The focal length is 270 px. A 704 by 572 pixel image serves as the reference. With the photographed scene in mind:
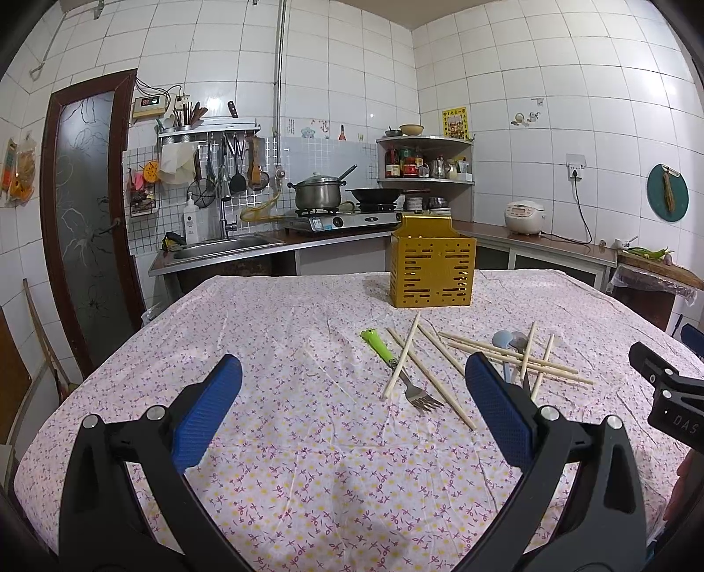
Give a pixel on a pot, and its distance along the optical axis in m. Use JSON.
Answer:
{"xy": [318, 196], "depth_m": 1.312}

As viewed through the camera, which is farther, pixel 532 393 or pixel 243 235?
pixel 243 235

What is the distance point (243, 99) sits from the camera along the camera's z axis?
49.73 inches

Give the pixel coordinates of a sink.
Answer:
(228, 246)

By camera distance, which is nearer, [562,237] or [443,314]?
[443,314]

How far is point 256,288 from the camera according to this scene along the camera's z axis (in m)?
0.588

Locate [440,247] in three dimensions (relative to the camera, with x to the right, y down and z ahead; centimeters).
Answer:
(15.5, -5.9, 45.6)

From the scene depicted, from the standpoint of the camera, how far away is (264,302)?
1.661 ft

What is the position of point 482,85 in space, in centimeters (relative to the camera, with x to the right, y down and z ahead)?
(100.2, -149.7, 150.2)

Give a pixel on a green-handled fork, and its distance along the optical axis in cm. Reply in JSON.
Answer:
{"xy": [381, 348], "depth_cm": 35.0}

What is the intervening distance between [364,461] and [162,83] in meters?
1.819

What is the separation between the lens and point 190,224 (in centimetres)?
124.9

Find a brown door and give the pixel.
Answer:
(83,220)

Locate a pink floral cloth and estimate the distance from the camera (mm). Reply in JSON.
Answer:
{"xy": [286, 351], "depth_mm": 348}

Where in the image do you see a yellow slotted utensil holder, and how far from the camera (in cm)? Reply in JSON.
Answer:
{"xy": [430, 268], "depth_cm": 46.8}

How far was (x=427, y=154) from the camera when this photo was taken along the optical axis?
196.9 centimetres

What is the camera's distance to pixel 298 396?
10.53 inches

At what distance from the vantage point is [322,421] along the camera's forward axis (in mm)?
233

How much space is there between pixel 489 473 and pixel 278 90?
1.870 meters

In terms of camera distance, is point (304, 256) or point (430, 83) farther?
point (430, 83)

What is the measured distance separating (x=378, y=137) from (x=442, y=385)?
2028 mm

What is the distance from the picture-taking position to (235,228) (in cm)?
133.8

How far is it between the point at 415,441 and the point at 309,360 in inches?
6.74
